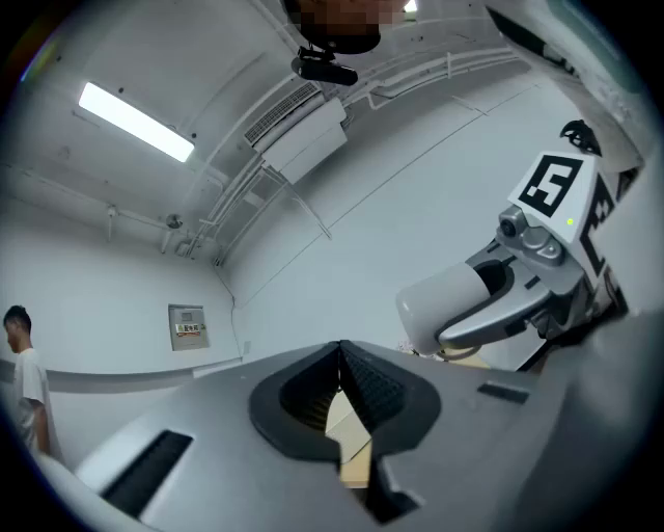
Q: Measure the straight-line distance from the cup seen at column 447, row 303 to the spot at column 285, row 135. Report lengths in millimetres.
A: 1813 millimetres
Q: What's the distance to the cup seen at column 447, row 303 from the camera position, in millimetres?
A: 137 millimetres
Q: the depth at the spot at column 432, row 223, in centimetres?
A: 116.8 centimetres
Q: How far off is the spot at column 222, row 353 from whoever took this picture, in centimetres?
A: 153.4 centimetres
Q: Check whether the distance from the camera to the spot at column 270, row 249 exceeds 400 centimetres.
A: no
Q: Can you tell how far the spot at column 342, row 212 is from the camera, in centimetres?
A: 156.1 centimetres
